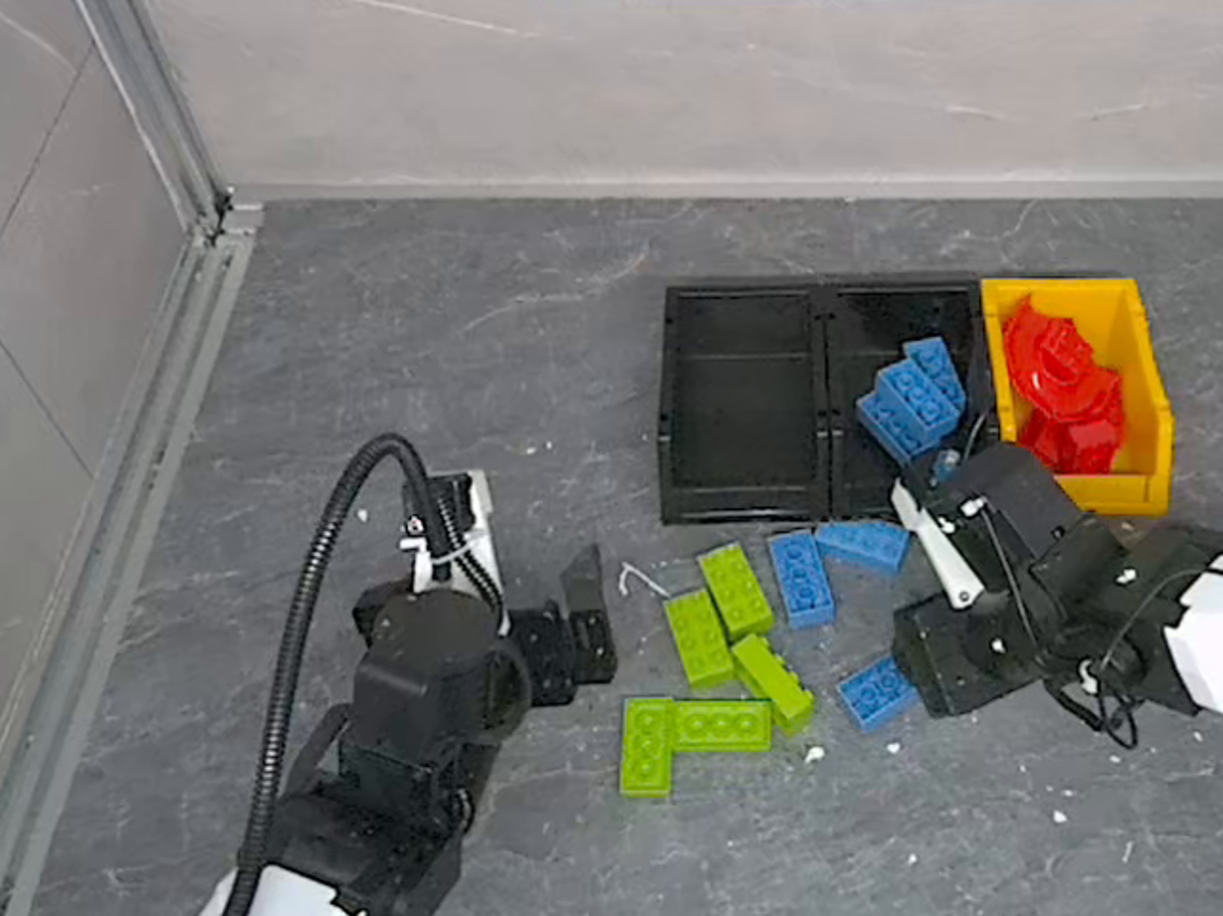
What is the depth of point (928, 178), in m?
1.258
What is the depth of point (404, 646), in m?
0.639
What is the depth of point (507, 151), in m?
1.232
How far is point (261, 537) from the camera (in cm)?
101.8
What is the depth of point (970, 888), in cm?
85.6
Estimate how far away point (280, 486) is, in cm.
104.3
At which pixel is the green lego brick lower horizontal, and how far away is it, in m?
(694, 726), 0.914 m
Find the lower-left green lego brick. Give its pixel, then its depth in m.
(646, 726), 0.920 m
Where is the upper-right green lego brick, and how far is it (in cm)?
(738, 597), 95.9 cm
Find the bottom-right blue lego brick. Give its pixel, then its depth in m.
(930, 358), 1.085 m
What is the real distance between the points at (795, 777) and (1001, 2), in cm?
61.5
